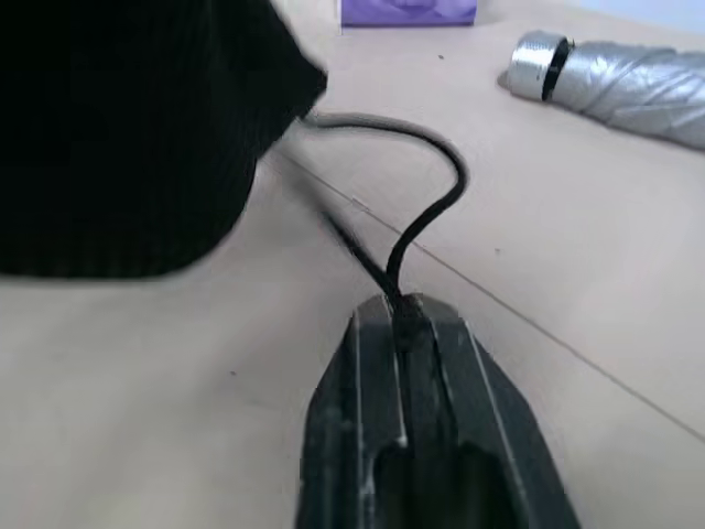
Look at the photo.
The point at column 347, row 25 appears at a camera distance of 0.359 m.
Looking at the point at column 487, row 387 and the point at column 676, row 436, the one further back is the point at column 676, row 436.
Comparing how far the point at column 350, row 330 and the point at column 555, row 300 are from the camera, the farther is the point at column 555, row 300.
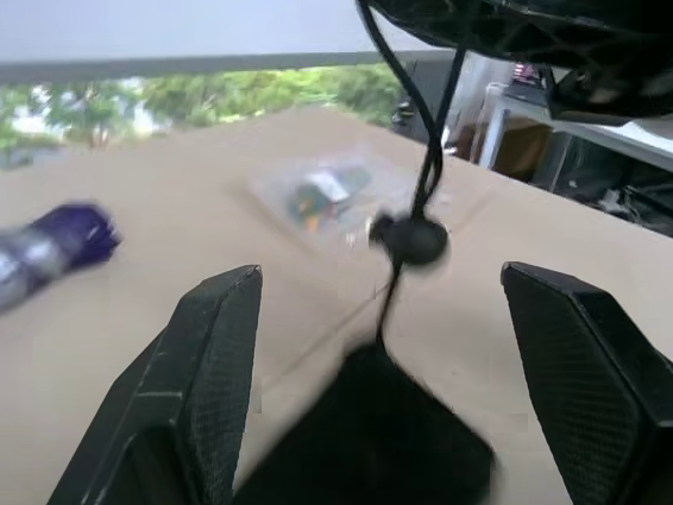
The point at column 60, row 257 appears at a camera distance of 0.351 m.
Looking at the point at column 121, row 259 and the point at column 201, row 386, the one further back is the point at column 121, row 259.
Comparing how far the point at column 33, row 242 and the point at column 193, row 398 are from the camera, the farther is the point at column 33, row 242.
